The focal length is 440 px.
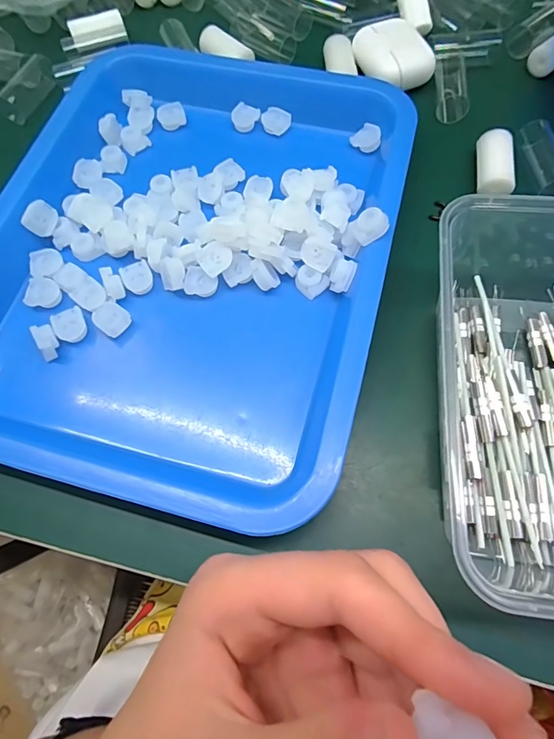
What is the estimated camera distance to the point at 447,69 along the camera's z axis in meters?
0.308

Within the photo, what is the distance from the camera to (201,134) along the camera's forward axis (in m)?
0.305

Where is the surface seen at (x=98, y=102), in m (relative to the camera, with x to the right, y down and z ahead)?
(-0.121, -0.180, 0.295)

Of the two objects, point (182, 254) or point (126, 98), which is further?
point (126, 98)

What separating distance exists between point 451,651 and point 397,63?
34.0cm

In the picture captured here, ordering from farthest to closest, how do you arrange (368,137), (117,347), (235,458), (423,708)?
(368,137) > (117,347) > (235,458) > (423,708)

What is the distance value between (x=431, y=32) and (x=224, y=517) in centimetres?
36.8

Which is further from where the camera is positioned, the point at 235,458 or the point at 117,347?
the point at 117,347

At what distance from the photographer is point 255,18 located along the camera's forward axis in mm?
345

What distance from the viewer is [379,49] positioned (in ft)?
0.983

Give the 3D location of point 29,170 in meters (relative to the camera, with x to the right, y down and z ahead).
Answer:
(-0.150, -0.121, 0.266)

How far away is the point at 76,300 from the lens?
0.809 feet

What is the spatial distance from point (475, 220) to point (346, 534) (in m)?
0.215

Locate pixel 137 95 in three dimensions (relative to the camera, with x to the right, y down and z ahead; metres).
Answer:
(-0.097, -0.192, 0.306)

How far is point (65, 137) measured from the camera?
281mm

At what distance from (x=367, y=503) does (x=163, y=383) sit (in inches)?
4.81

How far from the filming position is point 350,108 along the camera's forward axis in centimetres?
28.6

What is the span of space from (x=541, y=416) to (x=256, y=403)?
0.140m

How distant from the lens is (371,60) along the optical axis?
0.995 feet

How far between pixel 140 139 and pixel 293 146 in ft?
0.343

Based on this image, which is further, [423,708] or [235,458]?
[235,458]

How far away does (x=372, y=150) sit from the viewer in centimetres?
28.8

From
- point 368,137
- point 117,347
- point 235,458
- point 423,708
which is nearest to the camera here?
point 423,708
